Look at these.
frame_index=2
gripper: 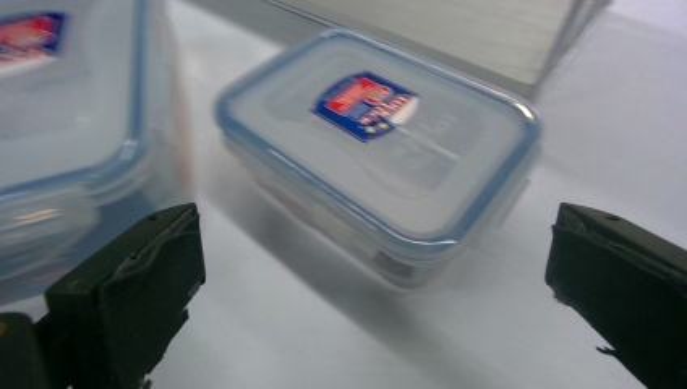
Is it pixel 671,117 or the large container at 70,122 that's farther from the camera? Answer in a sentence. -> Between pixel 671,117 and the large container at 70,122, the greater distance from the camera belongs to pixel 671,117.
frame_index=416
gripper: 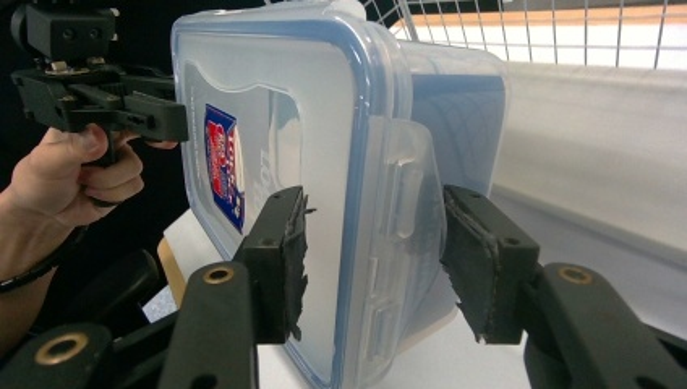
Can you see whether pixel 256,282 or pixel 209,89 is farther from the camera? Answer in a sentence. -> For pixel 256,282 versus pixel 209,89, the deeper object is pixel 209,89.
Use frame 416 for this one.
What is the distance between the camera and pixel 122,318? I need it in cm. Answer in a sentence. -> The estimated depth of pixel 122,318 from the camera is 43 cm.
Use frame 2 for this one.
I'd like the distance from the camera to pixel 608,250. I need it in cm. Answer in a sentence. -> The camera is separated from pixel 608,250 by 7 cm.
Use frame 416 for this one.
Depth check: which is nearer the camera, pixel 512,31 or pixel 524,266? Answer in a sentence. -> In the depth comparison of pixel 512,31 and pixel 524,266, the closer one is pixel 524,266.
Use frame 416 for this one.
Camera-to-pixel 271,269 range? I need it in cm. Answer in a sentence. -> Pixel 271,269 sits 7 cm from the camera.
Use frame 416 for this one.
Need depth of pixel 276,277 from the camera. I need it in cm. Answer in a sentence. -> From where the picture was taken, pixel 276,277 is about 7 cm away.
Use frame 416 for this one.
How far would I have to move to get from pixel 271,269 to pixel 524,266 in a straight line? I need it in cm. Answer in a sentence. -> distance from pixel 271,269 to pixel 524,266 is roughly 5 cm
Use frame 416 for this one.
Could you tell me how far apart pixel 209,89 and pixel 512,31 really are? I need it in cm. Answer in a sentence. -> Pixel 512,31 lies at a distance from pixel 209,89 of about 38 cm.
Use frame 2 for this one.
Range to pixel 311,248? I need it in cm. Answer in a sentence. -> The camera sees pixel 311,248 at a depth of 17 cm.
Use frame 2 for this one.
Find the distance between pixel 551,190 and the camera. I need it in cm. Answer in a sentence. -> From the lens, pixel 551,190 is about 18 cm away.
